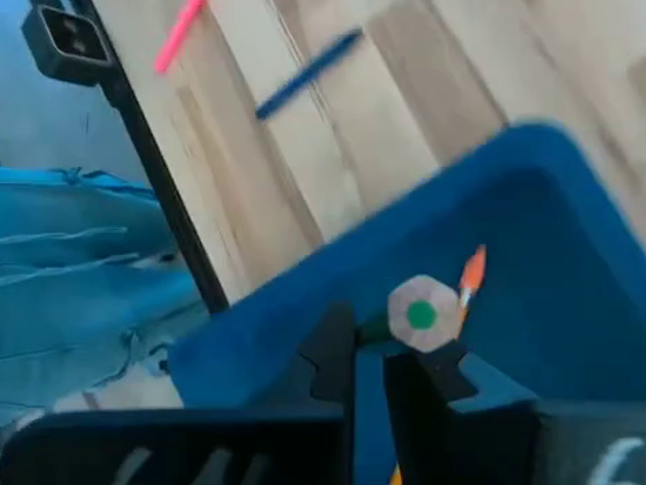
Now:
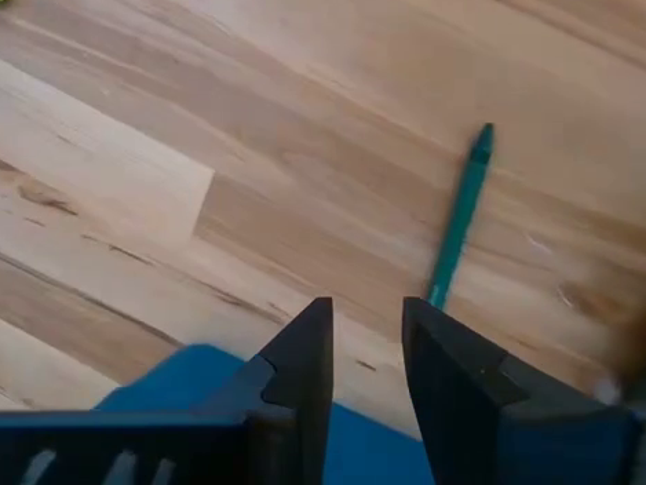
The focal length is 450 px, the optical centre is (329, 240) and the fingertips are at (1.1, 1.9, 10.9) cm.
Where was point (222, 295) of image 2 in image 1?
[603, 132]
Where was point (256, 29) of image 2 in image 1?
out of view
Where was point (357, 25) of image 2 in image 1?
out of view
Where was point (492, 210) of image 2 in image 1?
out of view
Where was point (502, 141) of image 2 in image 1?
out of view
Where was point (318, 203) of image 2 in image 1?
out of view
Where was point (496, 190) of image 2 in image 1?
out of view
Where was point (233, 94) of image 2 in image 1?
out of view
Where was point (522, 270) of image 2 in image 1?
out of view
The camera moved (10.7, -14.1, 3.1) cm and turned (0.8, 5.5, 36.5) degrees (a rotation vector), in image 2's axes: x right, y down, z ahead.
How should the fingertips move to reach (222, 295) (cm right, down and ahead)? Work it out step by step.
Same point in image 1: (603, 132)
Lens distortion: small
With the camera's turn undone = (603, 132) rotated by (-0.8, -5.5, -36.5) degrees = (440, 20)
Disparity in y = 20 - 295 = -275 px
Pixels from centre = 20 - 240 = -220 px
Depth = (focal length × move down - pixels from centre × move ahead) / disparity = (450 × (-14.1) - (-220) × 3.1) / (-275) = (-6345 - (-682)) / (-275) = -5663 / (-275) = 20.6 cm
Right of the camera = (x - centre x) × depth / focal length = (222 - 329) × 20.6 / 450 = -4.9 cm
Down from the camera = (y - centre y) × depth / focal length = (295 - 240) × 20.6 / 450 = 2.5 cm
Offset = (right, down, depth) - fingertips = (-4.9, 2.5, 20.6) - (1.1, 1.9, 10.9) = (-6.0, 0.6, 9.7) cm
Between the fingers? no
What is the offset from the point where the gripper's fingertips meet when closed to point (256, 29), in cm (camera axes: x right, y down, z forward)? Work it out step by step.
Same point in image 1: out of view, so can't triangulate
Estimated depth ≈ 16.5 cm
Right of the camera = (x - centre x) × depth / focal length = (256 - 329) × 16.5 / 450 = -2.7 cm
Down from the camera = (y - centre y) × depth / focal length = (29 - 240) × 16.5 / 450 = -7.7 cm
Offset = (right, down, depth) - fingertips = (-2.7, -7.7, 16.5) - (1.1, 1.9, 10.9) = (-3.8, -9.6, 5.6) cm
Between the fingers? no
